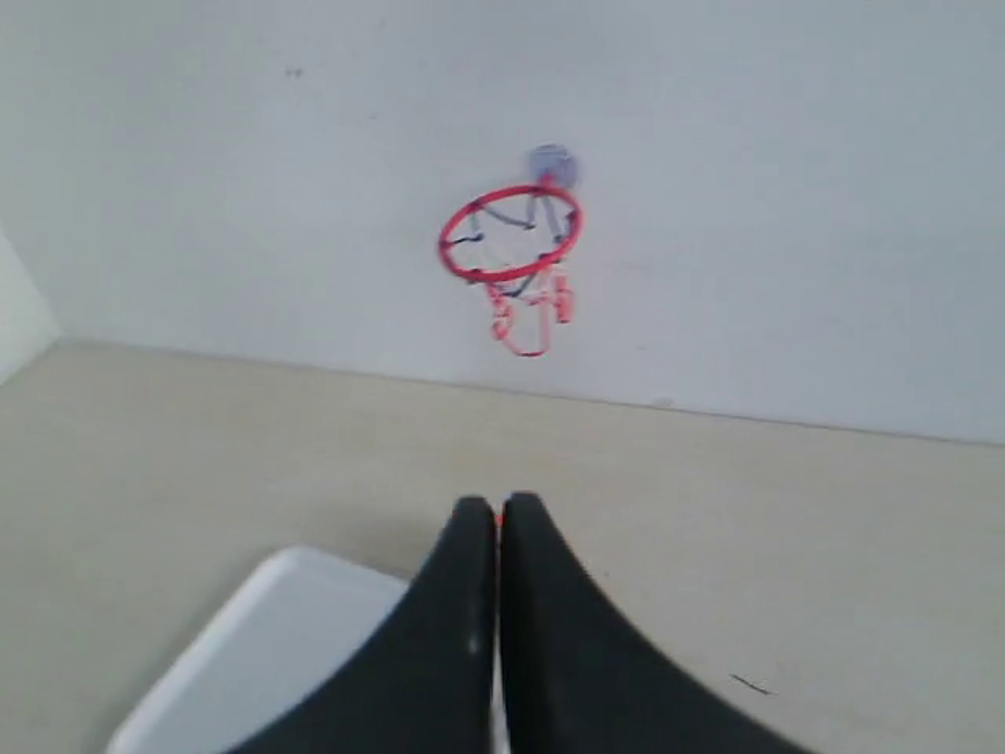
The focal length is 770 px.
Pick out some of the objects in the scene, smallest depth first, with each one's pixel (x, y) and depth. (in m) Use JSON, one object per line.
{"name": "white plastic tray", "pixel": [302, 613], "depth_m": 0.598}
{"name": "red toy basketball hoop", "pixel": [512, 242], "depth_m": 0.639}

